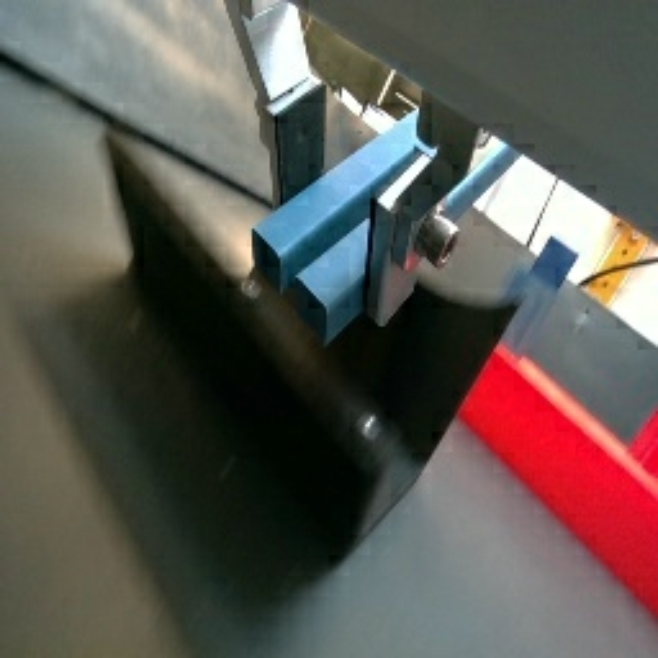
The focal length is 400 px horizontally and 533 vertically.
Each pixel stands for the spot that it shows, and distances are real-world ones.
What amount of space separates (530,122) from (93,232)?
163 millimetres

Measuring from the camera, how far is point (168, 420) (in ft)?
0.371

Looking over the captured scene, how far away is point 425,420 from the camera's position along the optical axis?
0.579ft

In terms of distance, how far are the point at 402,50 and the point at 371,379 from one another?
0.129 meters

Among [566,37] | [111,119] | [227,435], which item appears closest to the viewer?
[566,37]

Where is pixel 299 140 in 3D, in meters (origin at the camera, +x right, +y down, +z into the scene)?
(-0.008, -0.048, 0.136)

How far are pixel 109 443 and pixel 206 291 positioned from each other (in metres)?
0.038

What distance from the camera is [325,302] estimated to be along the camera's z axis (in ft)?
0.402

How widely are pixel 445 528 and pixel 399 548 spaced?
0.042m

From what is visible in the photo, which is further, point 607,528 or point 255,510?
point 607,528

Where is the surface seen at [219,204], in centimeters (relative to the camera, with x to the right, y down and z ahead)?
(-8.4, -7.8, 33.2)

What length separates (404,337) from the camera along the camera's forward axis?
0.181m

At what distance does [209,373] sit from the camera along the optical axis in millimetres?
133

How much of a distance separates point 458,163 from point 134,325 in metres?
0.108

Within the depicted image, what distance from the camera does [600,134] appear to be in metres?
0.056

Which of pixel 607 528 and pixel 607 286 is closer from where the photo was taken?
pixel 607 528

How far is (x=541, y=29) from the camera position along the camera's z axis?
0.056 m

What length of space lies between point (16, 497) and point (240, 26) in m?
0.106

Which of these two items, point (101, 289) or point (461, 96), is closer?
point (461, 96)

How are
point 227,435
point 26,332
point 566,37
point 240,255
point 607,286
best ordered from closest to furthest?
point 566,37
point 26,332
point 227,435
point 240,255
point 607,286

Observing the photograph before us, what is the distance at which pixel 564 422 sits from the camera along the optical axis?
0.912 feet

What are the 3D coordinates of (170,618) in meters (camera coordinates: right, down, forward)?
(-0.029, 0.041, 0.075)

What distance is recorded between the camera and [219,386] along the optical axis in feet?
0.431
